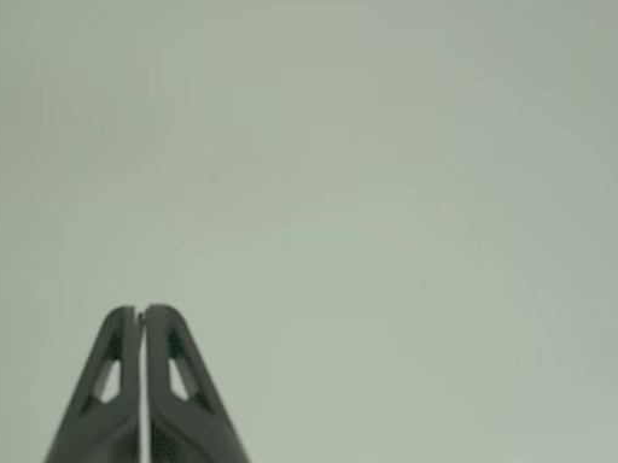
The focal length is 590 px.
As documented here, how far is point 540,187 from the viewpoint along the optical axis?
0.703 meters

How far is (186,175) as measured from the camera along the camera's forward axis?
23.14 inches

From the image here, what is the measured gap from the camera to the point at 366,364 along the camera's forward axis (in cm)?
75.3

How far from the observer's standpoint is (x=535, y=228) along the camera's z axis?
2.380 ft

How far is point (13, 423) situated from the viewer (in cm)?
65.7

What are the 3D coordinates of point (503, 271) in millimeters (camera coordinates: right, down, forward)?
(208, 47, 740)

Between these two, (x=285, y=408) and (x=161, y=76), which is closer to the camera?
(x=161, y=76)

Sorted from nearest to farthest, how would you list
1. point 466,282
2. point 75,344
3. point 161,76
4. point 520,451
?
point 161,76 < point 75,344 < point 466,282 < point 520,451

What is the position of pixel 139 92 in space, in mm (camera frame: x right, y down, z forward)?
(-154, -132, 541)

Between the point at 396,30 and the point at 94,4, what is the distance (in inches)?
10.73

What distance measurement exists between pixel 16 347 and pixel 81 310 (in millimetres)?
95

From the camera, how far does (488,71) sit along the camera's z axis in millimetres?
631

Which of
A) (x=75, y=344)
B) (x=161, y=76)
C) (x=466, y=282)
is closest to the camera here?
(x=161, y=76)

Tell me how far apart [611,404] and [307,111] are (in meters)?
0.581

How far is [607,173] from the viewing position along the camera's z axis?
716 mm

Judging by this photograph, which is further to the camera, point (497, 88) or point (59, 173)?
point (497, 88)

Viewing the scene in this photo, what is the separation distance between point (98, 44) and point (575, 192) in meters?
0.513

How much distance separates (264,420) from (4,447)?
1.116ft

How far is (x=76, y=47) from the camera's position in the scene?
507 millimetres

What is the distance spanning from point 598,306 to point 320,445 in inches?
14.30

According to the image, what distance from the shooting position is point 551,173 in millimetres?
698

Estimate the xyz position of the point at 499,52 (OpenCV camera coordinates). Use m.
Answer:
(0.168, -0.164, 0.626)
